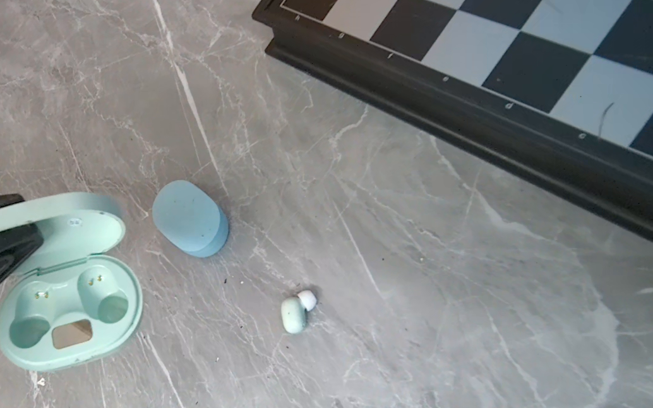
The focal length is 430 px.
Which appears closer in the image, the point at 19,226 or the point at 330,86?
the point at 19,226

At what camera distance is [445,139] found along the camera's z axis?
0.996 feet

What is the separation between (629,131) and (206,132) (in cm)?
25.1

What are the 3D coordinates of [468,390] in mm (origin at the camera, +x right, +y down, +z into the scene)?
(75, 97, 252)

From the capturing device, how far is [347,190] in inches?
11.93

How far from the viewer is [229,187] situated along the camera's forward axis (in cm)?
31.7

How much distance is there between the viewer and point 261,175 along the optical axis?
1.038ft

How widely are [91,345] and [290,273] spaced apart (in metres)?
0.16

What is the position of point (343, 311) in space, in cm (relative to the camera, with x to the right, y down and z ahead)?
(0.8, 6.4, 27.4)

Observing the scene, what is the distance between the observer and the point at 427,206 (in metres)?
0.29

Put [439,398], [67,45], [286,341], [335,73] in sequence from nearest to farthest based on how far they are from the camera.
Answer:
[439,398]
[286,341]
[335,73]
[67,45]

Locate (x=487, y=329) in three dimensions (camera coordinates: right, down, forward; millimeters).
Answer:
(85, 67, 262)

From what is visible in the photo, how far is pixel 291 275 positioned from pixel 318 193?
57mm

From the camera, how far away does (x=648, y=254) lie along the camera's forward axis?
0.27m

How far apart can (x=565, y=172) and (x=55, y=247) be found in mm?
261

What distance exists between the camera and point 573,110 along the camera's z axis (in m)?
0.26

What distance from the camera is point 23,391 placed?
282 mm

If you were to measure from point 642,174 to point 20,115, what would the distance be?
0.48m

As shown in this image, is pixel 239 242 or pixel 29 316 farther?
pixel 239 242

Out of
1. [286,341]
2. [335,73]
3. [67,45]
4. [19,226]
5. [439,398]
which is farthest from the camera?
[67,45]

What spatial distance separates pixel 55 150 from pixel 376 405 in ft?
1.12

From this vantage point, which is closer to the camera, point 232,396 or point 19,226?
point 19,226

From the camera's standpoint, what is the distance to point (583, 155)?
252mm
